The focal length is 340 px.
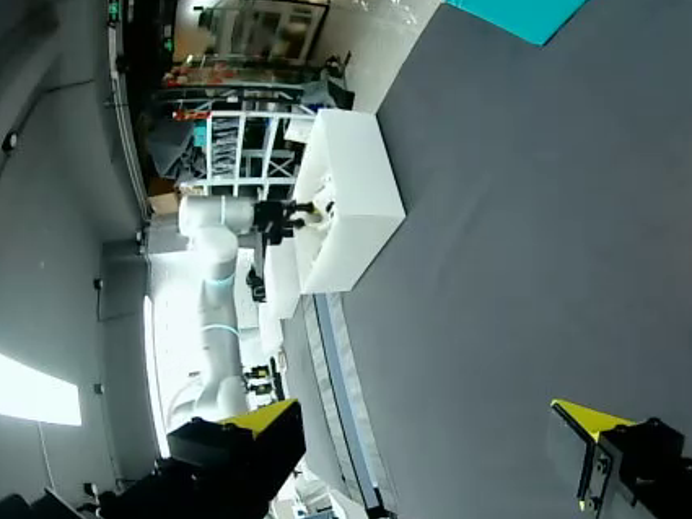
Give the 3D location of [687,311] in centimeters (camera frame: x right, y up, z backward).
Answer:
(28.8, -4.1, -18.0)

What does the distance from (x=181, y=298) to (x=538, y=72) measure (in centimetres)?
516.3

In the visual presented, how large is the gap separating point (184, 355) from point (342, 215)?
460.4cm

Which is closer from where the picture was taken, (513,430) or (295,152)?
(513,430)

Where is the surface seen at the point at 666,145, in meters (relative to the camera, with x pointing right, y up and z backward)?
(0.277, 0.114, -0.193)

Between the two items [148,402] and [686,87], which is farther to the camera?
[148,402]

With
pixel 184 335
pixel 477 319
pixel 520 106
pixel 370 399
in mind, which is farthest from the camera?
pixel 184 335

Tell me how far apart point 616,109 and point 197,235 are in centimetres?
84.9

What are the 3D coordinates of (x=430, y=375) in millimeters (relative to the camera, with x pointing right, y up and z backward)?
(152, -215, -596)

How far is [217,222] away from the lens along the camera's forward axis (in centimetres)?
81.6

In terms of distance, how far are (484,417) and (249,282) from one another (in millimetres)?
4383

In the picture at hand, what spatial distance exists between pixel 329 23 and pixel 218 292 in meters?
4.817

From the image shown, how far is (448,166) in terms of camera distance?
522 millimetres

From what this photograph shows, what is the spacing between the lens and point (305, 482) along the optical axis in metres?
3.880

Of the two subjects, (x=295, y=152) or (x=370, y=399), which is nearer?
(x=370, y=399)

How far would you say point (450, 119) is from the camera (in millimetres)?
511

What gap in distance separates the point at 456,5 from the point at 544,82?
0.483 feet

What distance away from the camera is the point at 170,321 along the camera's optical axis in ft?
14.758

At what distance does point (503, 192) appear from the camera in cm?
40.7

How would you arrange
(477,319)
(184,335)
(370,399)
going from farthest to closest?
(184,335), (370,399), (477,319)

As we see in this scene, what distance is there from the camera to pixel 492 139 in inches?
16.62

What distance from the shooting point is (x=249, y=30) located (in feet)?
14.269

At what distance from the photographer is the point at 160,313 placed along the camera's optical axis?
4.517 meters
